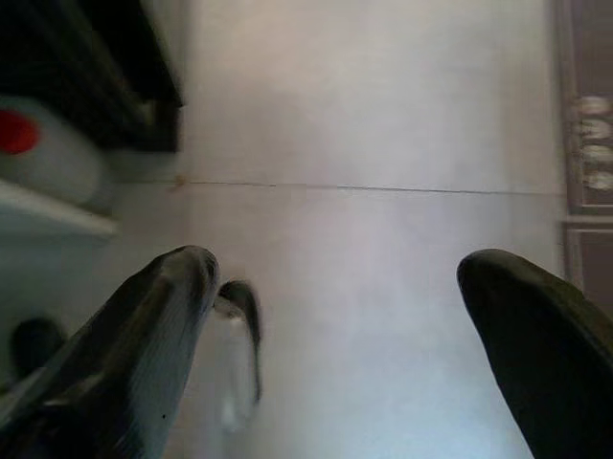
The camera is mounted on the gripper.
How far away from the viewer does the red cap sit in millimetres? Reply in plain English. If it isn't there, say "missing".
I'd say 379 mm.
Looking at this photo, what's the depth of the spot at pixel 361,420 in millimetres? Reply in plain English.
630 mm.
